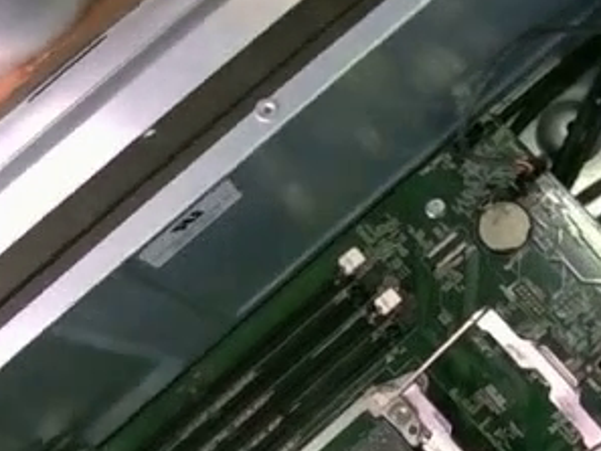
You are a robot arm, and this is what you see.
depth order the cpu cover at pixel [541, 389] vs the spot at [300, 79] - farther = The cpu cover at pixel [541, 389]
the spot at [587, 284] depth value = 12.0 in
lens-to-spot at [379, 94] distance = 9.2 in
